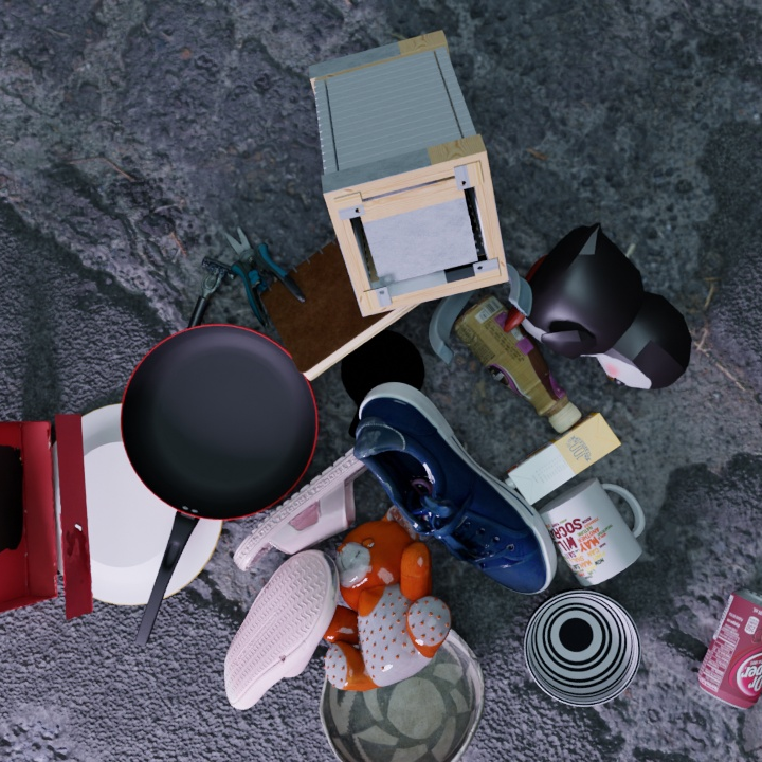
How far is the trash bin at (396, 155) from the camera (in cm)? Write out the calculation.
Edge pixels: (372, 48), (436, 299)
True span across the line of sight ≈ 25.5 cm
Span in the image = √((436 - 372)² + (299 - 48)²) = 259 px
Focal length ≈ 970 px
Depth = focal length × true span / span in the image = 970 × 25.5 / 259 = 95.5 cm
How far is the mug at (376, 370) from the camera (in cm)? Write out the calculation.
Edge pixels: (340, 378), (421, 354)
True span across the line of sight ≈ 9.0 cm
Span in the image = √((421 - 340)² + (378 - 354)²) = 84 px
Depth = focal length × true span / span in the image = 970 × 9.0 / 84 = 103.9 cm
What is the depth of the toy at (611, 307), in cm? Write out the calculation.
Edge pixels: (548, 251), (670, 385)
True span across the line of sight ≈ 18.8 cm
Span in the image = √((670 - 548)² + (385 - 251)²) = 181 px
Depth = focal length × true span / span in the image = 970 × 18.8 / 181 = 100.8 cm
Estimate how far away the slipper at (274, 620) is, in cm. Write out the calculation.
Edge pixels: (324, 553), (238, 709)
True span across the line of sight ≈ 19.0 cm
Span in the image = √((324 - 238)² + (709 - 553)²) = 178 px
Depth = focal length × true span / span in the image = 970 × 19.0 / 178 = 103.5 cm
